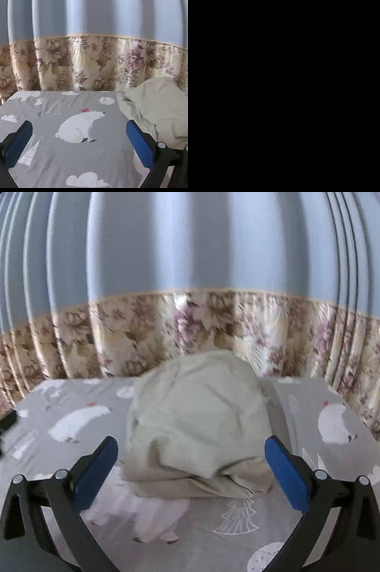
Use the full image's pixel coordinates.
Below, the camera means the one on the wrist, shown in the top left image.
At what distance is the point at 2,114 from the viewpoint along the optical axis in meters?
0.323

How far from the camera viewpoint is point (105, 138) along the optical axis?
0.277m

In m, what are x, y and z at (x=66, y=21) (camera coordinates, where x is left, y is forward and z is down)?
(0.110, 0.420, -0.320)

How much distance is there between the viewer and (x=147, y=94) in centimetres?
32.5

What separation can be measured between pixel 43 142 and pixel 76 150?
88 mm

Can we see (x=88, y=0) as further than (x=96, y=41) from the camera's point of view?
No

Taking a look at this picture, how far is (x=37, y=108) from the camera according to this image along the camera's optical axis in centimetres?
37.5

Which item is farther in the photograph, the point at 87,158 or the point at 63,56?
the point at 63,56

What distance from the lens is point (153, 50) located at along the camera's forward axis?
53.8 centimetres

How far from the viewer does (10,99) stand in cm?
42.2

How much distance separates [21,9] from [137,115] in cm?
63.0

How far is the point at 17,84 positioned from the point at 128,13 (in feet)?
2.132

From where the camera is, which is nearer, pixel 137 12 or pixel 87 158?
pixel 87 158

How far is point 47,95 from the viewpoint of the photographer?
0.467m

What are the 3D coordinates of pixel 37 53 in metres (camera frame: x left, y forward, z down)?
(0.238, 0.425, -0.175)

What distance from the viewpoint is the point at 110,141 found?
26.8cm

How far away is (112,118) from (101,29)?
0.365 meters
